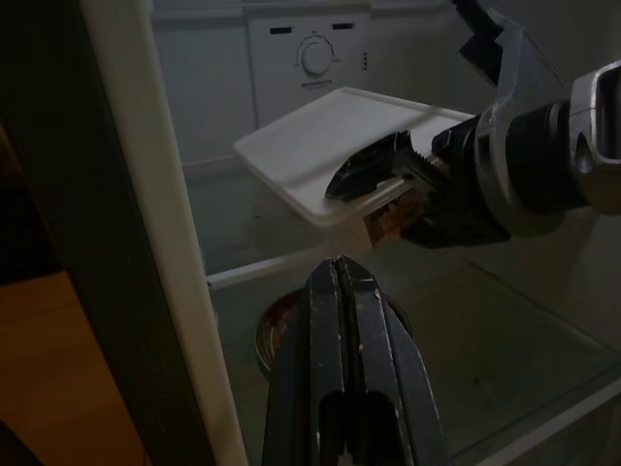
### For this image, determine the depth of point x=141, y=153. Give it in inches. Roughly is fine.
The depth is 5 inches.

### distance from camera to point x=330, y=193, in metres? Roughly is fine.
Depth: 0.25 metres.

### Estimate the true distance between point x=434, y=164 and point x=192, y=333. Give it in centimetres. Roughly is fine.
Around 14 centimetres.

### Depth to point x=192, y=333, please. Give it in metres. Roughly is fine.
The camera is 0.16 metres from point x=192, y=333.

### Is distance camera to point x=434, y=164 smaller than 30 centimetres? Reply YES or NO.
YES

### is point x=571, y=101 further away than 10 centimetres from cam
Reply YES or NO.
YES

